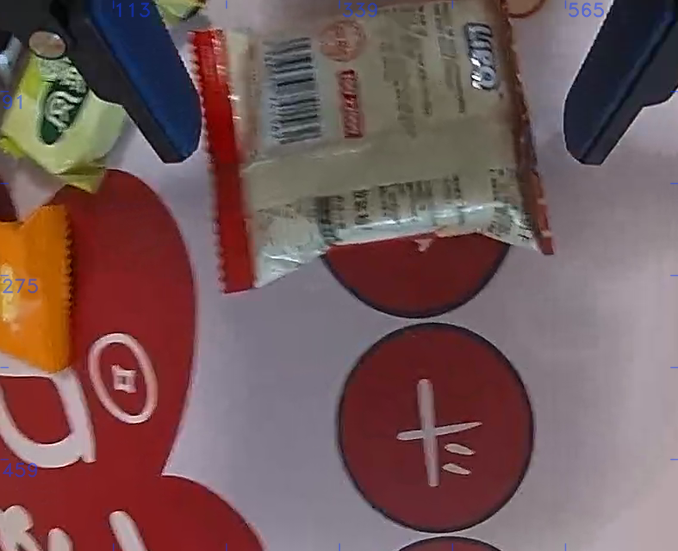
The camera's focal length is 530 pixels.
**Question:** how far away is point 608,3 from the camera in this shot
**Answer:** 11.4 centimeters.

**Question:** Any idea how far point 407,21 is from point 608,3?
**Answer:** Just about 5.6 centimeters.

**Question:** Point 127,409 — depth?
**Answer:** Approximately 15.9 centimeters.

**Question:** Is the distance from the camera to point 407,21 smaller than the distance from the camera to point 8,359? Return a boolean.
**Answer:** True

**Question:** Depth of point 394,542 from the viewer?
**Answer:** About 14.7 centimeters from the camera.

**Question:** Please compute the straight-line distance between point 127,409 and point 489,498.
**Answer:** Roughly 11.6 centimeters.

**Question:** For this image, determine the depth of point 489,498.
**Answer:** 13.9 centimeters.

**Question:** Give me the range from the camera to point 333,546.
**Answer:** Depth: 15.1 centimeters.

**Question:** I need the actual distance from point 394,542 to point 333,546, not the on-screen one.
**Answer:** Looks like 1.9 centimeters.

